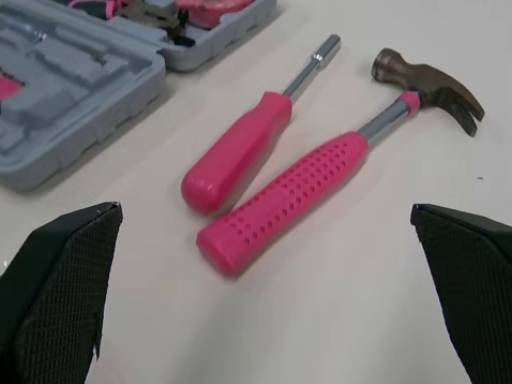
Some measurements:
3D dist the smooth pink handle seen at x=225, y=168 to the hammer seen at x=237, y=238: 3.6cm
